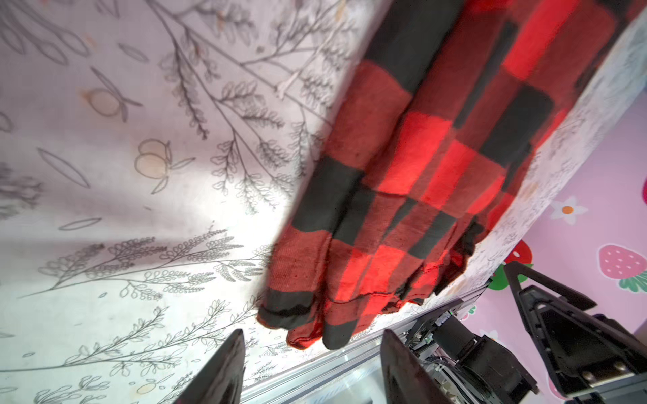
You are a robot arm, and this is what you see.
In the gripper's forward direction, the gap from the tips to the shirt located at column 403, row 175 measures 50 mm.
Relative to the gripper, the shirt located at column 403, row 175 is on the right.
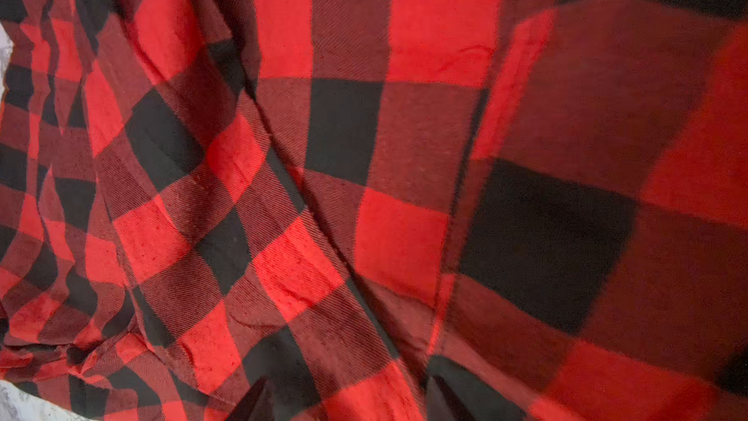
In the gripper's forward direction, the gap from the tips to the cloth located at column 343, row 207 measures 53 mm.
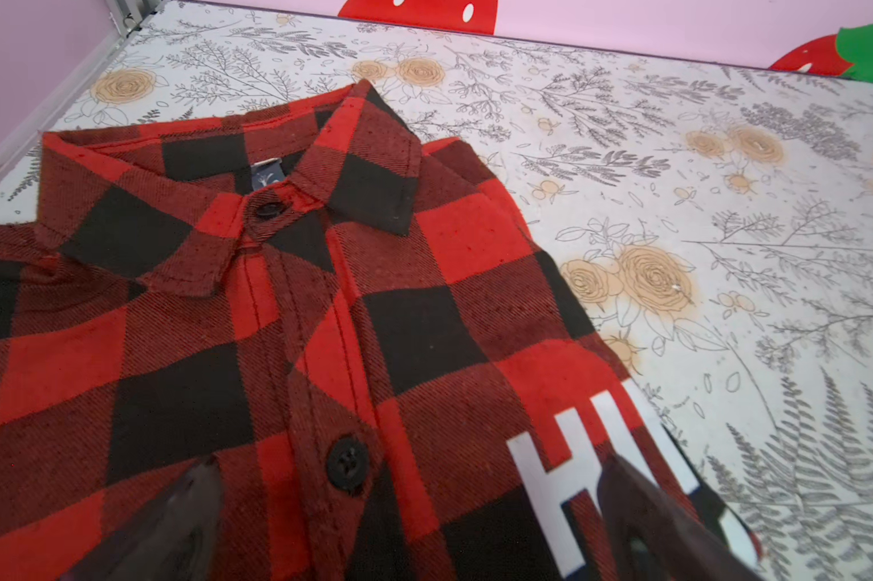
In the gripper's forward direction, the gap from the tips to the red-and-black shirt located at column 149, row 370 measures 52 mm.
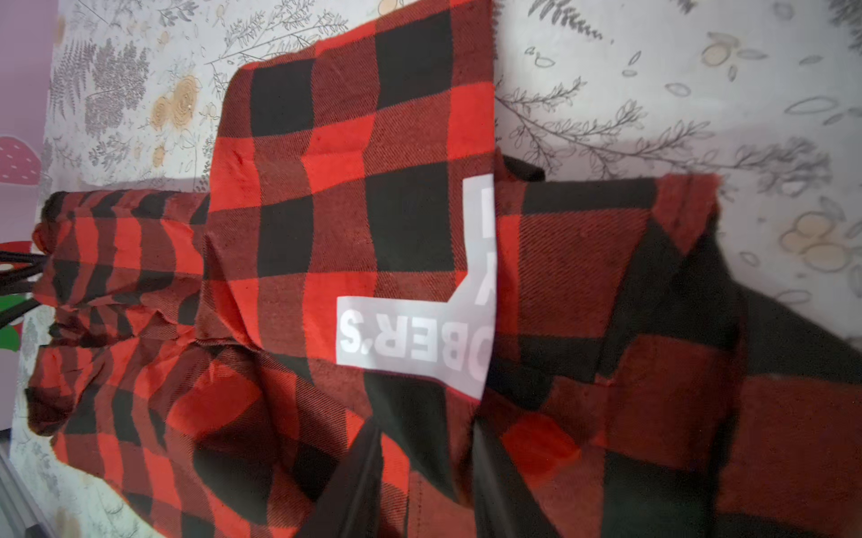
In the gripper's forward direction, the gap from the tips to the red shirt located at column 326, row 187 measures 77 mm.
